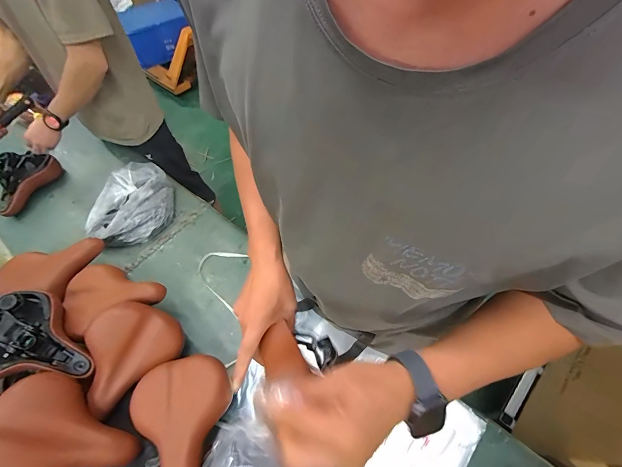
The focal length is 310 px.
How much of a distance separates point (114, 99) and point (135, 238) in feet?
1.49

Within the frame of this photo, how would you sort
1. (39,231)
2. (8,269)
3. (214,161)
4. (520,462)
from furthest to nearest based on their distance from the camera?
1. (214,161)
2. (39,231)
3. (8,269)
4. (520,462)

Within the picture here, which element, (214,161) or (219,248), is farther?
(214,161)

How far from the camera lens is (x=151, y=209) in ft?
3.00

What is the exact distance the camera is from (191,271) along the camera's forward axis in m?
0.85

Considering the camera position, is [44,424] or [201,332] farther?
[201,332]

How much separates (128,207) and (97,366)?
18.02 inches

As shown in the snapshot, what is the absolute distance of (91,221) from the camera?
91.0 cm

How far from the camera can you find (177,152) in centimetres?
118.7

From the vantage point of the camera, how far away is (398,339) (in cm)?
54.3

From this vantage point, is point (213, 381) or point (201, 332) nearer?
point (213, 381)

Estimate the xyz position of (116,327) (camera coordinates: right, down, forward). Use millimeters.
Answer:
(-397, 193, 626)

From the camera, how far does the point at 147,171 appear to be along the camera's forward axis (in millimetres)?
1003

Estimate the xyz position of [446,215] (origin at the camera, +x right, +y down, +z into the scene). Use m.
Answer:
(0.097, -0.013, 0.218)

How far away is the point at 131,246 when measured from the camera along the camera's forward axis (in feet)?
2.94

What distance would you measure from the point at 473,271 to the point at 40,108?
5.534 ft

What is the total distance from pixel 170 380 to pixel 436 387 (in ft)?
1.75

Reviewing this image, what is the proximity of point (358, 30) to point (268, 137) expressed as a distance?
0.381 ft

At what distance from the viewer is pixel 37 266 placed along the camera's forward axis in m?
0.77

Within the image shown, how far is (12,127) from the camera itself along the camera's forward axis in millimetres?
1058

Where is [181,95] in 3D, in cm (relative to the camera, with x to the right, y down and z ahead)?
(-102.4, -108.9, 242.2)

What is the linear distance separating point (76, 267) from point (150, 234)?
0.642 ft

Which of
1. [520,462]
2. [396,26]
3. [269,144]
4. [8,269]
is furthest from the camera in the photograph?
[8,269]
